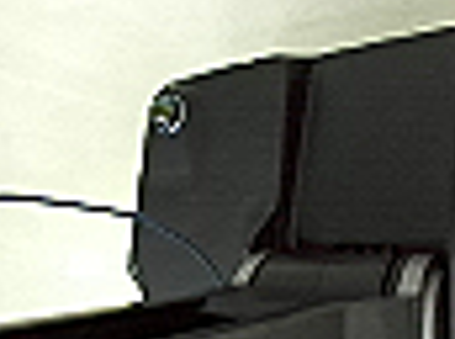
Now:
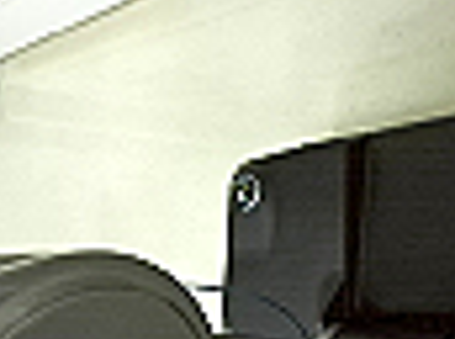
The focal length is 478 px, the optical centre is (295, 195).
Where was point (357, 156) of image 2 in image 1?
[299, 77]
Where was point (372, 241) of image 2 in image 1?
[311, 169]
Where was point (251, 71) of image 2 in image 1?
[181, 10]
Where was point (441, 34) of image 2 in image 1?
out of view
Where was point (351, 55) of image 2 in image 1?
out of view
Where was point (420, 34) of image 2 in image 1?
out of view
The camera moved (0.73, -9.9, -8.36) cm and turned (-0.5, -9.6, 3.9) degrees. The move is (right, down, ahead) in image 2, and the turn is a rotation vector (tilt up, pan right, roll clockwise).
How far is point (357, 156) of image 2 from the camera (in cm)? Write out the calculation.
Match in image 1: (299, 77)
Lens distortion: small
Without the rotation = (299, 77) rotated by (0.5, 9.6, -3.9) degrees = (372, 68)
Parallax in y = 68 - 156 = -88 px
Pixels from centre = 68 - 195 = -127 px
Depth = (focal length * move down - pixels from centre * move ahead) / parallax = (478 * (-9.9) - (-127) * (-8.36)) / (-88) = (-4732.2 - 1061.72) / (-88) = -5793.92 / (-88) = 65.8 cm
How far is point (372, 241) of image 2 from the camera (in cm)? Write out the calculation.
Match in image 1: (311, 169)
Lens distortion: small
Without the rotation = (311, 169) rotated by (0.5, 9.6, -3.9) degrees = (390, 160)
Parallax in y = 160 - 241 = -81 px
Pixels from centre = 160 - 195 = -35 px
Depth = (focal length * move down - pixels from centre * move ahead) / parallax = (478 * (-9.9) - (-35) * (-8.36)) / (-81) = (-4732.2 - 292.6) / (-81) = -5024.8 / (-81) = 62.0 cm
